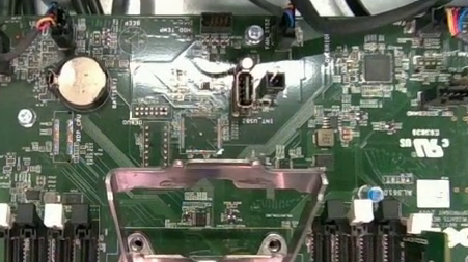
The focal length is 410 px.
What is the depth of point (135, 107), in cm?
17.1
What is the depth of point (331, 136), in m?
0.169
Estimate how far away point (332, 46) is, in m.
0.172
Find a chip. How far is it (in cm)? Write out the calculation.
Position in the image: (376, 63)
Edge pixels: (363, 68), (391, 68)
Size in pixels = 391 − 363 = 28 px
True size ≈ 1.2 cm
Distance from the camera = focal length × true size ÷ size in pixels = 410 × 1.2 ÷ 28 = 17.6 cm
